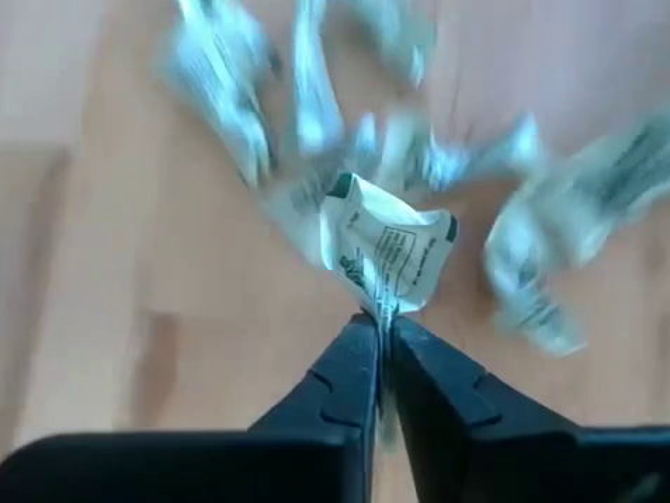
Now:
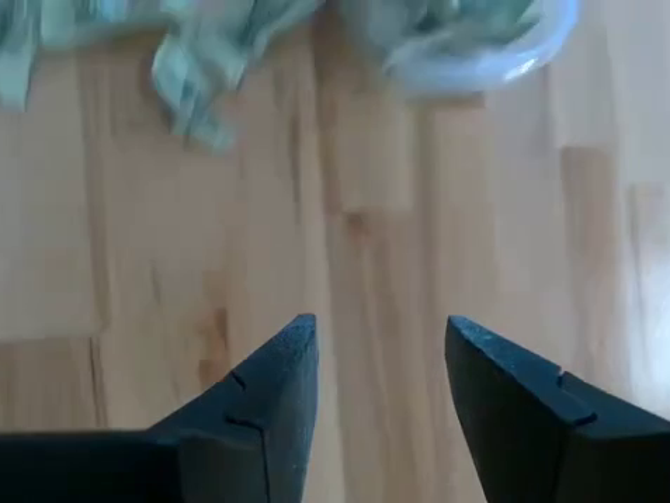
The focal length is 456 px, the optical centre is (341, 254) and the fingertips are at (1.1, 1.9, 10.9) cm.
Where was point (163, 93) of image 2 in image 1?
[490, 280]
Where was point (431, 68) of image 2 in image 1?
out of view
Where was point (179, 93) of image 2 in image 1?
[511, 280]
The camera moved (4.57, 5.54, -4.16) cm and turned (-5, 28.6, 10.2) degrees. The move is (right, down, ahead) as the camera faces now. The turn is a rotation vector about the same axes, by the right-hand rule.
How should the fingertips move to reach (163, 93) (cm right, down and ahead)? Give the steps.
Same point in image 1: (490, 280)
Lens distortion: small
Without the rotation = (490, 280) rotated by (5, -28.6, -10.2) degrees = (256, 234)
Parallax in y = 234 - 93 = 141 px
Pixels from centre = 234 - 254 = -20 px
Depth = (focal length × move down - pixels from centre × move ahead) / parallax = (456 × 5.54 - (-20) × (-4.16)) / 141 = (2526.24 - 83.2) / 141 = 2443.04 / 141 = 17.3 cm
Right of the camera = (x - centre x) × depth / focal length = (163 - 341) × 17.3 / 456 = -6.8 cm
Down from the camera = (y - centre y) × depth / focal length = (93 - 254) × 17.3 / 456 = -6.1 cm
Offset = (right, down, depth) - fingertips = (-6.8, -6.1, 17.3) - (1.1, 1.9, 10.9) = (-7.9, -8.0, 6.4) cm
Would closing now pinch that exact spot? no
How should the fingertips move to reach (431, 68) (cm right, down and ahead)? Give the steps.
Same point in image 1: out of view, so can't triangulate
Depth ≈ 21.5 cm
Right of the camera = (x - centre x) × depth / focal length = (431 - 341) × 21.5 / 456 = 4.2 cm
Down from the camera = (y - centre y) × depth / focal length = (68 - 254) × 21.5 / 456 = -8.8 cm
Offset = (right, down, depth) - fingertips = (4.2, -8.8, 21.5) - (1.1, 1.9, 10.9) = (3.1, -10.7, 10.6) cm
Would closing now pinch that exact spot? no
